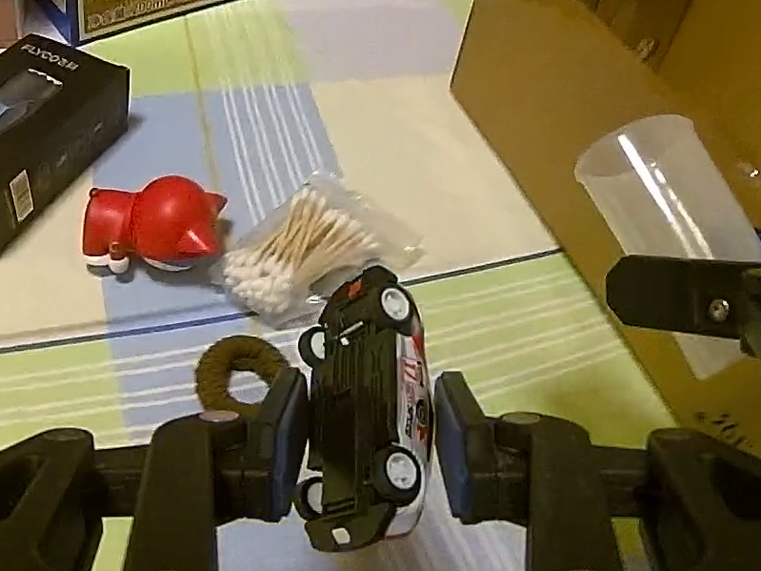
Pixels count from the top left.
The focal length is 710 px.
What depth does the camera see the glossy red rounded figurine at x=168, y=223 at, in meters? 0.325 m
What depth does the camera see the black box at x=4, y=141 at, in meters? 0.328 m
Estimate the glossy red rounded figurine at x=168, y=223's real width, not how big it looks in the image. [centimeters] 4.1 cm
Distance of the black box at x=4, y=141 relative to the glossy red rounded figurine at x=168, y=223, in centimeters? 10.1 cm
